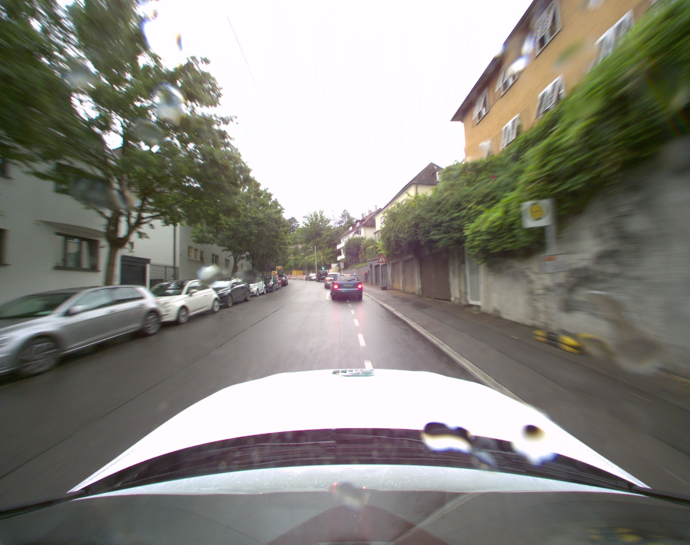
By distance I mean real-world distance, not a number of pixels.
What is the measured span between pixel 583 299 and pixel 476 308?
3773 millimetres

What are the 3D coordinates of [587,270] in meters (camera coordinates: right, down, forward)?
(4.12, -0.01, 4.48)

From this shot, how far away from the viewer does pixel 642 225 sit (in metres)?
3.63

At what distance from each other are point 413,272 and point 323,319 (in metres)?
8.68

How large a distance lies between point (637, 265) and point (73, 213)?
1732 centimetres

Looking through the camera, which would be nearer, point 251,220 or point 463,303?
point 463,303

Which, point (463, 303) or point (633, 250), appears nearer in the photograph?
point (633, 250)

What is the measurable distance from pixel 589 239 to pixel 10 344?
9.69 m

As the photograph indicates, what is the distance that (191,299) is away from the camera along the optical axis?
9.23 meters

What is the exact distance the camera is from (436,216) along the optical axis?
9136 mm

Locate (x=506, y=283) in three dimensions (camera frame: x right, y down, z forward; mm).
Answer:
(4086, 320, 6749)

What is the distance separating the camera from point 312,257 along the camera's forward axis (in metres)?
71.1

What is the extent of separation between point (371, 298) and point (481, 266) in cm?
710

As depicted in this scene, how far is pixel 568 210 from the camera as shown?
474cm

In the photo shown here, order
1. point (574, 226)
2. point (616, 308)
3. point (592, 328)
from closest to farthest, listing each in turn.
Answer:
point (616, 308)
point (592, 328)
point (574, 226)

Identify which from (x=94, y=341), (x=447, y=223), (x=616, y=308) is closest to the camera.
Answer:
(x=616, y=308)

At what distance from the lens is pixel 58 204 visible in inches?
408

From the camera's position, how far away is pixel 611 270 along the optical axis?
13.4 ft

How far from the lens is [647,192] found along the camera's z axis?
3569 millimetres

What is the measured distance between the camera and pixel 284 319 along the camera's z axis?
27.4 feet

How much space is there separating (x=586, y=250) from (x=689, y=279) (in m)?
1.41

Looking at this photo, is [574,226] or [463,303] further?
[463,303]

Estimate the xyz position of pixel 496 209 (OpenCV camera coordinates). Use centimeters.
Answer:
(353, -146, 622)
